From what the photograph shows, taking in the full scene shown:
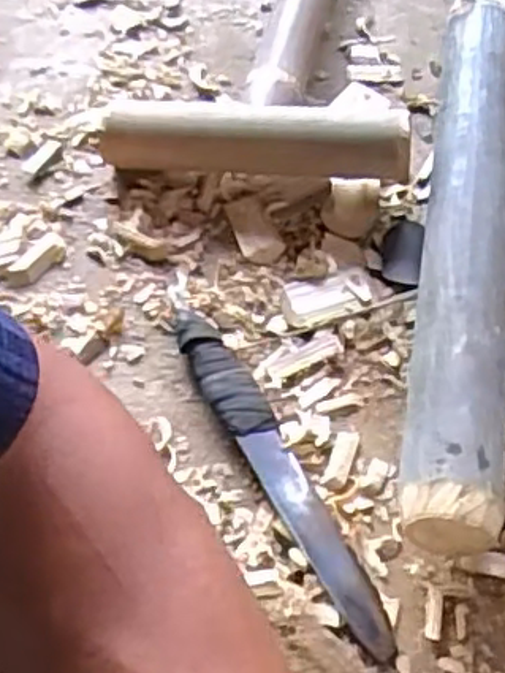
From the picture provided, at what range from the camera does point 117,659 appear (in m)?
0.25

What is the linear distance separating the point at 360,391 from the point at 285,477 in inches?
3.28

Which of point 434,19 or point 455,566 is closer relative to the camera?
point 455,566

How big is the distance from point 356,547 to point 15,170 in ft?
1.32

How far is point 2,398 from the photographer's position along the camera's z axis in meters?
0.26

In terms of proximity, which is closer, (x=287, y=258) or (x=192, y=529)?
(x=192, y=529)

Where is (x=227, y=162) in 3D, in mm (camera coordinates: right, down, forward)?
(-20, -139, 696)

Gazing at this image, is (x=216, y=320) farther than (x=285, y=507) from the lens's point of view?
Yes

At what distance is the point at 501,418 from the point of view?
0.53 meters

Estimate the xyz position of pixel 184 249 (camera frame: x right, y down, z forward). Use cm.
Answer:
(-5.2, -6.8, 68.4)

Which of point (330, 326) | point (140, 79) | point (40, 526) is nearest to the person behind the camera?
point (40, 526)

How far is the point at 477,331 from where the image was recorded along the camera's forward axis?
554 mm

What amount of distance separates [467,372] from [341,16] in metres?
0.44

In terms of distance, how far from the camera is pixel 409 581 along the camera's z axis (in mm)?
554

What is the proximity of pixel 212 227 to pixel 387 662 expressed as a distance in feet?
1.10

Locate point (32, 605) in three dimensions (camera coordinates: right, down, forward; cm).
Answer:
(-6.1, 7.4, 26.2)

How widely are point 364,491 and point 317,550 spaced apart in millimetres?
50

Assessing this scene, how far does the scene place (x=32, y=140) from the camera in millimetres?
741

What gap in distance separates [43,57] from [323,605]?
53.7 centimetres

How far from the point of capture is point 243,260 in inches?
26.75

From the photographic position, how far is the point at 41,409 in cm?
26.7

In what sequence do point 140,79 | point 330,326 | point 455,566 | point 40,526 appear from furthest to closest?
1. point 140,79
2. point 330,326
3. point 455,566
4. point 40,526

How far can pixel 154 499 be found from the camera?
0.27 meters
